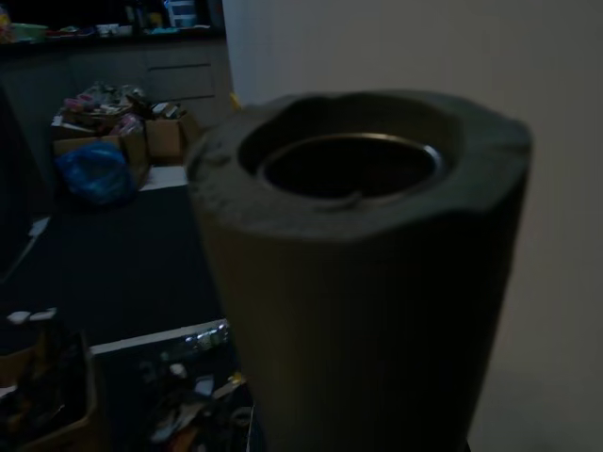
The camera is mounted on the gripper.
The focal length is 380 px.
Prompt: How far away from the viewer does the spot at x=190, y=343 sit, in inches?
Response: 44.2 in.

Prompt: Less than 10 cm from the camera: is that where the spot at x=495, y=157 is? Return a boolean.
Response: True

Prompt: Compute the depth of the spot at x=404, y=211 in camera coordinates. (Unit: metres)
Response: 0.057 m.

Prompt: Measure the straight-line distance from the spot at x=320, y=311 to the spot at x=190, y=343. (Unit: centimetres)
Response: 116.1 cm.

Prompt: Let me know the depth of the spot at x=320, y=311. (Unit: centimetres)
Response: 6.1 cm.

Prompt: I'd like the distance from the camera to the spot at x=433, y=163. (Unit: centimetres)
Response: 7.7 cm.

